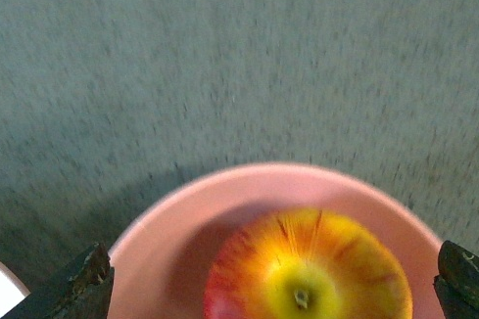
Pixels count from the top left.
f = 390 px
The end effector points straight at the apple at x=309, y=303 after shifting 1.4 centimeters to the right and 2.3 centimeters down.
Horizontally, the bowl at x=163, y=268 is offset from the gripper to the left.
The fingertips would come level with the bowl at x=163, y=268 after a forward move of 2.9 centimeters.
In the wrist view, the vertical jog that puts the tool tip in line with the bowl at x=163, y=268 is 3.7 centimeters down.
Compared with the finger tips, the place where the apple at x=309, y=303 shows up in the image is lower.
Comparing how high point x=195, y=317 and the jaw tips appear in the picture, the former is lower.
